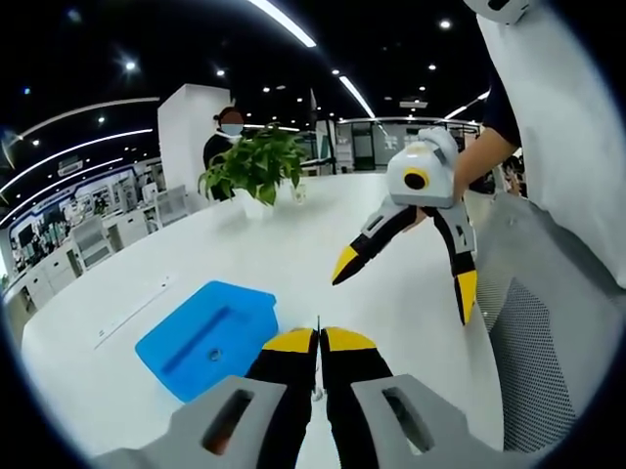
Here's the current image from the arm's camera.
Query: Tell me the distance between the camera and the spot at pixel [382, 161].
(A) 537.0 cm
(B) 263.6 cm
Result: A
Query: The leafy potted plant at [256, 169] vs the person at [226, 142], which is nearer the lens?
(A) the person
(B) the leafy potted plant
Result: B
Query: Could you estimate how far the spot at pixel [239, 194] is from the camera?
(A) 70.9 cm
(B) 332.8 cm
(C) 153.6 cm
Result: A
